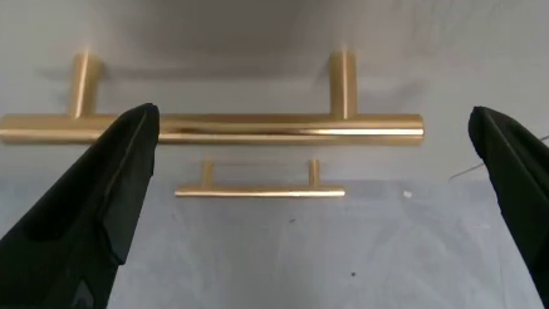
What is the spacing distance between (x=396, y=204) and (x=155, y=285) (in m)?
0.338

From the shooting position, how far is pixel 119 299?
1.799ft

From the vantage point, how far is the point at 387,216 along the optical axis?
0.557 m

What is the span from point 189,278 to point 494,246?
406 mm

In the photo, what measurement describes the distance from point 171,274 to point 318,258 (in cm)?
19.4

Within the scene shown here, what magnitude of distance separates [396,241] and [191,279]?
10.81 inches

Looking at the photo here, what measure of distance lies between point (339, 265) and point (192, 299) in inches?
7.70

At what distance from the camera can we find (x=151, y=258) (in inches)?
21.98

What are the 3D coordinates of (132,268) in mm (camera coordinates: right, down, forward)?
(-186, 148, 553)

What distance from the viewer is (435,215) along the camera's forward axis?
1.821 ft

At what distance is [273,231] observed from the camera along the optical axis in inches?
22.01

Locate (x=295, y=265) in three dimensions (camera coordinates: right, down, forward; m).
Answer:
(0.028, 0.145, 0.548)

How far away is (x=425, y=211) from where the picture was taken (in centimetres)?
55.7

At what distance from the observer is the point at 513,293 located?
529mm

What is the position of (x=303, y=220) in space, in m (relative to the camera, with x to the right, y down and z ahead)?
(0.039, 0.088, 0.561)

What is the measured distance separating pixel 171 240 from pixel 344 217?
0.235 metres

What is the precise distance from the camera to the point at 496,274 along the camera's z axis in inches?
21.09

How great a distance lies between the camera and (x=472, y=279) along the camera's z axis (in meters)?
0.535
